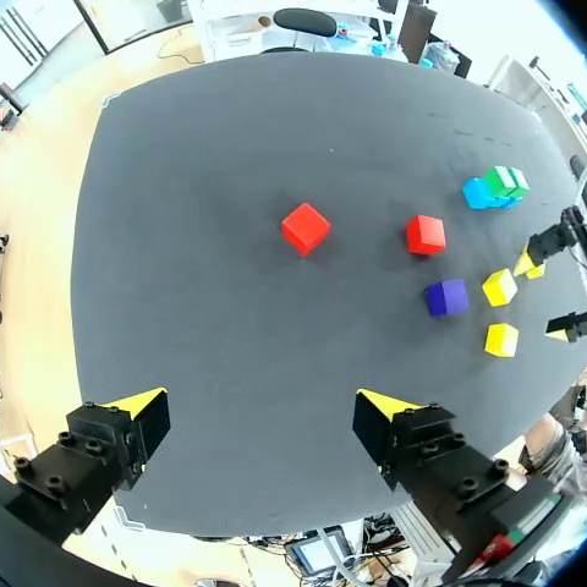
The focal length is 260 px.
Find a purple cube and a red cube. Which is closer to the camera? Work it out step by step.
Purple cube: pixel (448, 299), depth ≈ 18.9 cm
Red cube: pixel (303, 226), depth ≈ 20.9 cm
Depths: 18.9 < 20.9
Answer: purple cube
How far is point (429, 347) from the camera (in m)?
0.212
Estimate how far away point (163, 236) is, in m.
0.248
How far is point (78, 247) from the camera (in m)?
0.257
